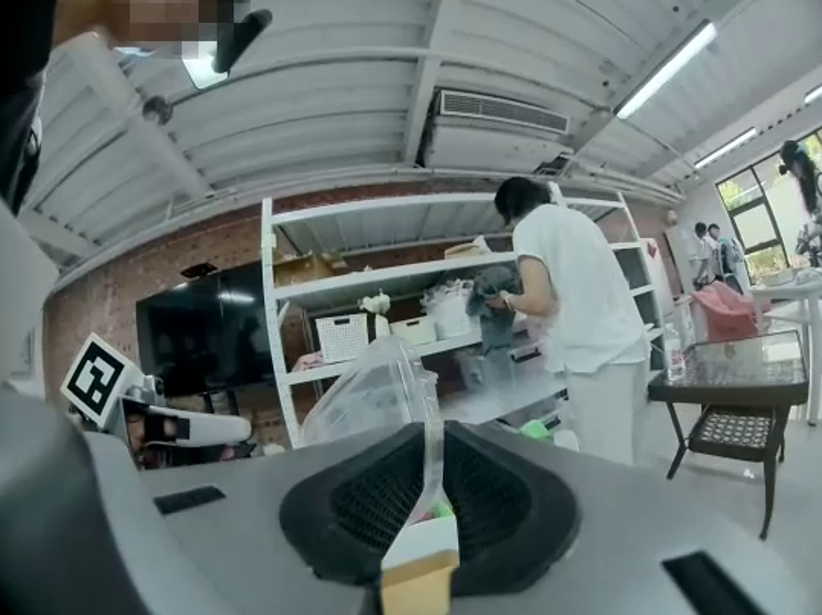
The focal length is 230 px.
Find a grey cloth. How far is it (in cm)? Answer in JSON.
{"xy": [491, 280], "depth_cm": 101.6}
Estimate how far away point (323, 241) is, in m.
1.477
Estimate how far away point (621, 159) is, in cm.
245.0
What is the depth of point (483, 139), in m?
1.704
